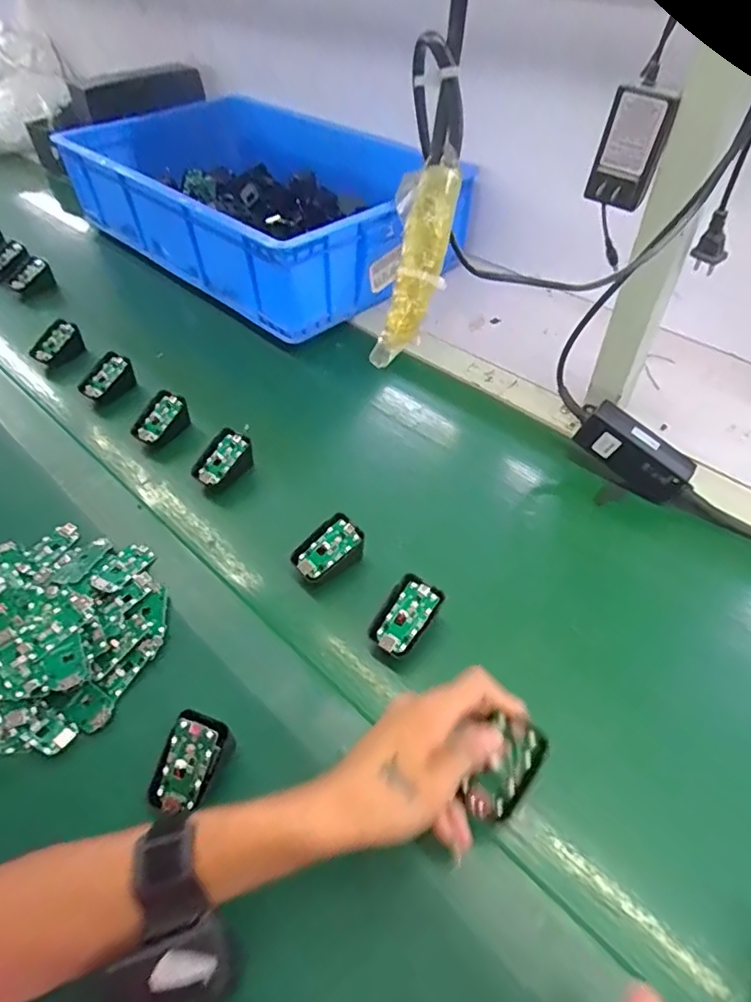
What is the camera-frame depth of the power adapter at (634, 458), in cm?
59.1
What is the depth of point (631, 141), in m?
0.453
